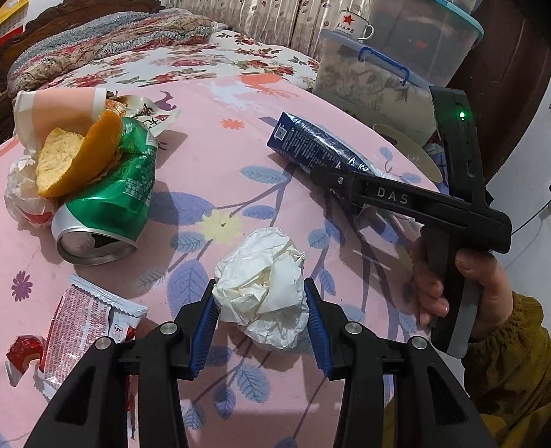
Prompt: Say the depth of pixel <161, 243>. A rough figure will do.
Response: Around 15 cm.

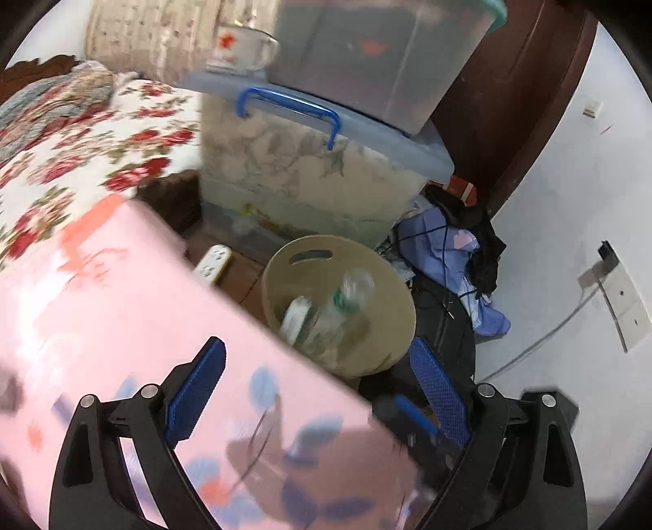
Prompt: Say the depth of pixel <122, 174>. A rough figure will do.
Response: Around 41 cm.

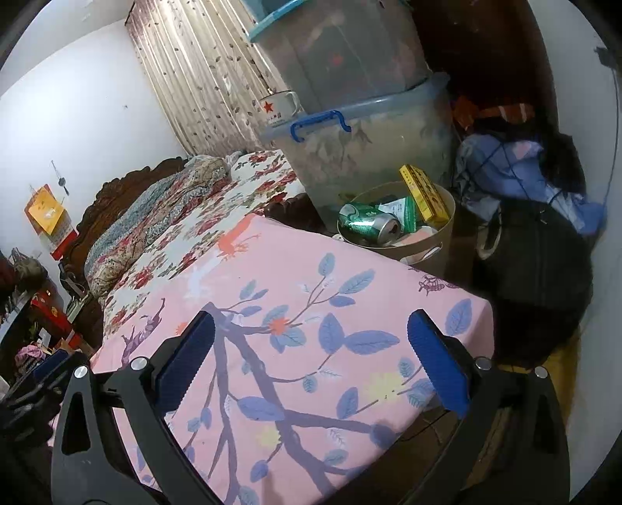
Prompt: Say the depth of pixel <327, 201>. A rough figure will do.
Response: Around 70 cm.

